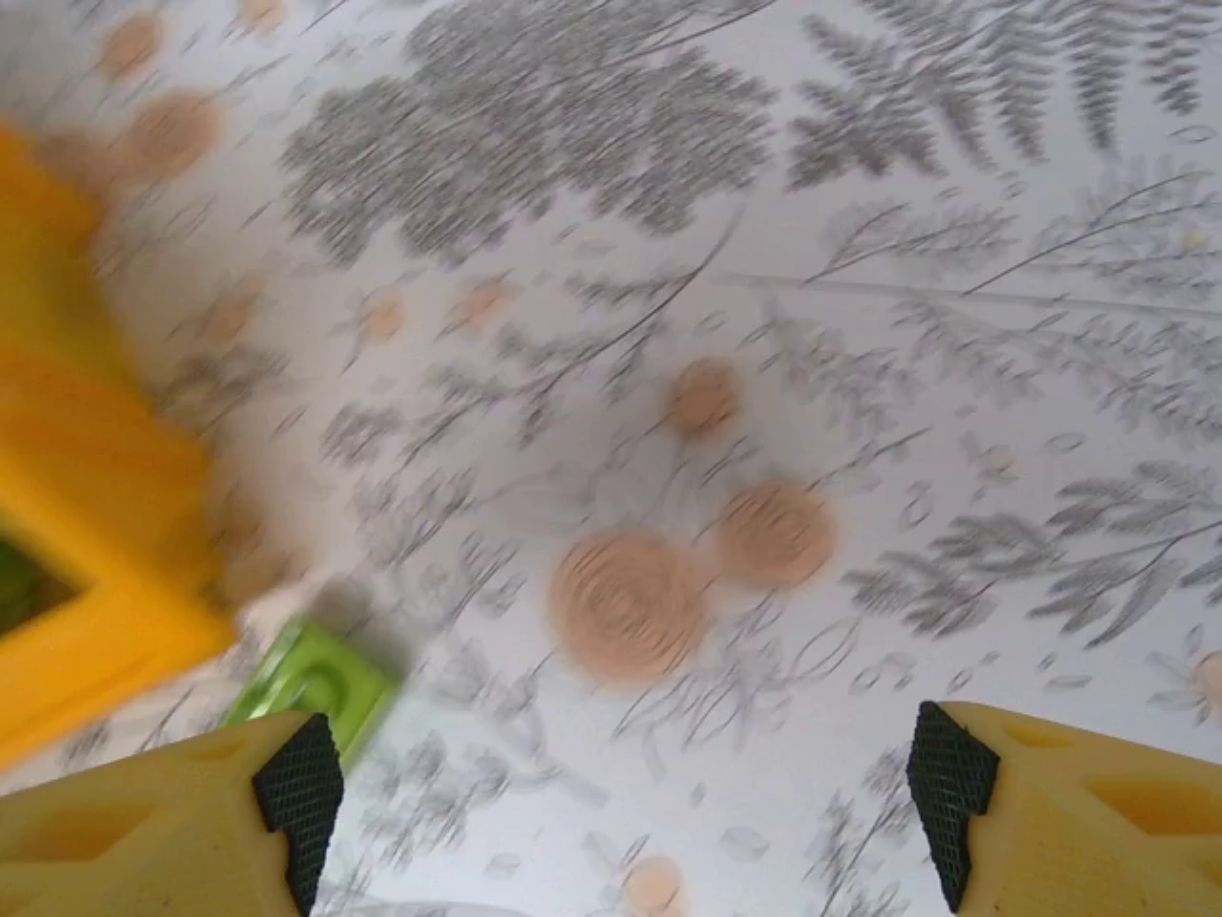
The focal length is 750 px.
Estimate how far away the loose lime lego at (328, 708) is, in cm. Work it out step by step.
Actual size ≈ 3.3 cm
Opposite edges: (259, 664), (369, 734)
Apparent size = √((369 − 259)² + (734 − 664)²) = 130 px
Distance = focal length × actual size / apparent size = 750 × 3.3 / 130 = 19.0 cm
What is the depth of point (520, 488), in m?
0.196
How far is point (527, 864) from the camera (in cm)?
17.8
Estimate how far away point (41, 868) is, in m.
0.058
